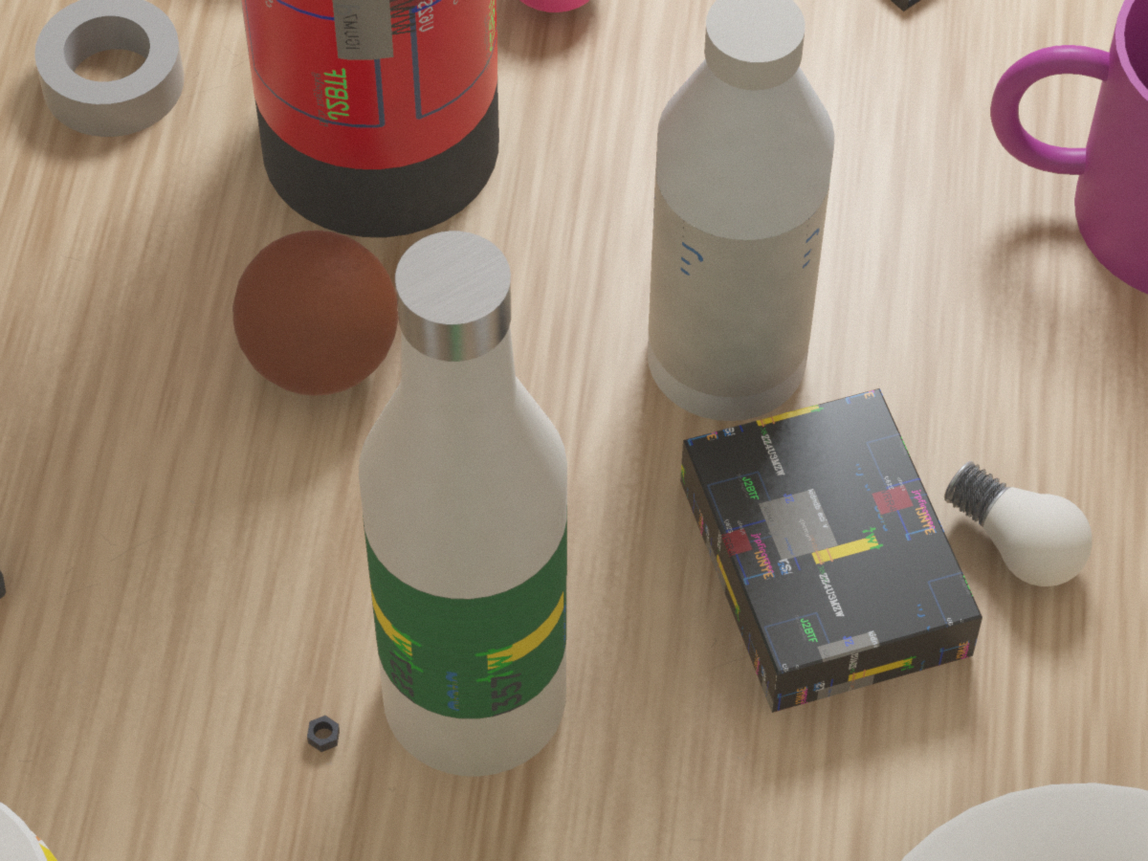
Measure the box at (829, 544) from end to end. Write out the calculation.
Physical size ≈ 9.6 cm
Opposite edges: (778, 416), (883, 680)
Size in the image = √((883 - 778)² + (680 - 416)²) = 284 px
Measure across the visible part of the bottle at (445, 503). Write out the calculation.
Physical size ≈ 5.8 cm
Opposite edges: (362, 503), (566, 503)
Size in the image = 566 - 362 = 204 px
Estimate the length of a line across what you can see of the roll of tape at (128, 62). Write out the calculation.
Physical size ≈ 5.2 cm
Opposite edges: (39, 78), (180, 54)
Size in the image = √((180 - 39)² + (78 - 54)²) = 143 px
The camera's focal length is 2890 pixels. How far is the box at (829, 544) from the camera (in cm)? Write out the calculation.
Distance = focal length × physical size / size in the image = 2890 × 9.6 / 284 = 97.7 cm
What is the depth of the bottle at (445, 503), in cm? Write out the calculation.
Distance = focal length × physical size / size in the image = 2890 × 5.8 / 204 = 82.2 cm
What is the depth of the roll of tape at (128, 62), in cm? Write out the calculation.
Distance = focal length × physical size / size in the image = 2890 × 5.2 / 143 = 105.1 cm
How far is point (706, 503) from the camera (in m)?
0.956
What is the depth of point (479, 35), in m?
0.988
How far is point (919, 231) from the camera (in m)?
1.048
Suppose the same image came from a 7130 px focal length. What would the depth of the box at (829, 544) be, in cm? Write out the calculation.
Distance = focal length × physical size / size in the image = 7130 × 9.6 / 284 = 241.0 cm
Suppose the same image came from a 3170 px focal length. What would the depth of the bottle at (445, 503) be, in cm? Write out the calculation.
Distance = focal length × physical size / size in the image = 3170 × 5.8 / 204 = 90.1 cm
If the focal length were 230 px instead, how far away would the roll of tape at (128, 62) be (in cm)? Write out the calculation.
Distance = focal length × physical size / size in the image = 230 × 5.2 / 143 = 8.4 cm
